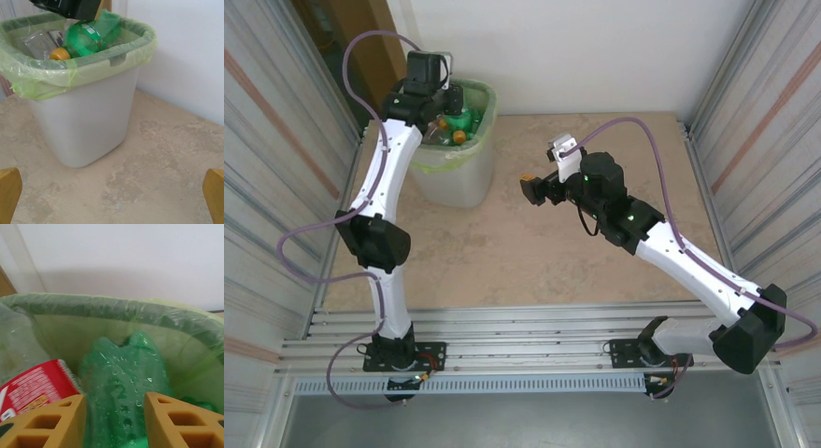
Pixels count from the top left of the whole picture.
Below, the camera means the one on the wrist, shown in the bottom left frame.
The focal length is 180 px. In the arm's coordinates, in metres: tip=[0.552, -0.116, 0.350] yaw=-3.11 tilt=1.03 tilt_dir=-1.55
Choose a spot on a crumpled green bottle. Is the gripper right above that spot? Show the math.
Crumpled green bottle: pixel (123, 373)
Spot straight below the gripper: (112, 408)
Gap right in the image ≈ 0.007 m
Gap up in the image ≈ 0.022 m
Image right, in the arm's axes = (cos(yaw), sin(yaw)) = (cos(-3.11), sin(-3.11)) = (-1.000, -0.032)
Image up, in the arm's axes = (-sin(yaw), cos(yaw)) = (0.032, -1.000)
Move = gap right × image right + gap up × image up = 0.007 × (-1.000, -0.032) + 0.022 × (0.032, -1.000) = (-0.006, -0.022) m
Goal = tip + move = (0.552, -0.116) + (-0.006, -0.022) = (0.546, -0.138) m
Length of the move = √((-0.006)² + (-0.022)²) = 0.023 m
Lined up (within 0.02 m)? 0.023 ≥ 0.02, so no
